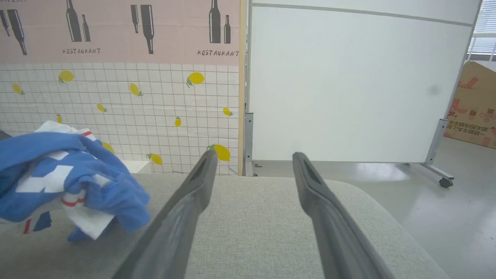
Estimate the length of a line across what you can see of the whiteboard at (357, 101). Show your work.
Physical size ≈ 80.3 cm
Edge pixels: (354, 161), (362, 14)
Size in the image = √((362 − 354)² + (161 − 14)²) = 147 px
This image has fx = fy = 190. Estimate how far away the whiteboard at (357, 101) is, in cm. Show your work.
Distance from the camera = focal length × physical size / size in the image = 190 × 80.3 / 147 = 103.8 cm
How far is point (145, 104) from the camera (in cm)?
88.0
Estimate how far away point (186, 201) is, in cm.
7.6
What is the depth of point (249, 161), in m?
1.134
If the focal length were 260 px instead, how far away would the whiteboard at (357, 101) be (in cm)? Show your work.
Distance from the camera = focal length × physical size / size in the image = 260 × 80.3 / 147 = 142.0 cm
